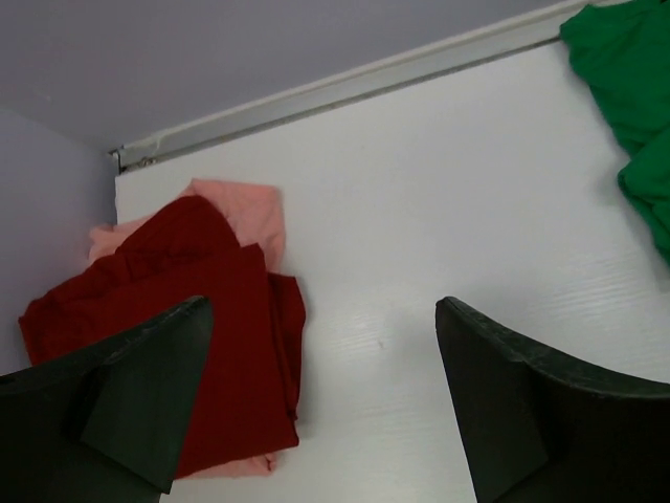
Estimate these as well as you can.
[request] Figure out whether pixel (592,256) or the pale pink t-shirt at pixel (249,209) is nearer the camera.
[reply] Pixel (592,256)
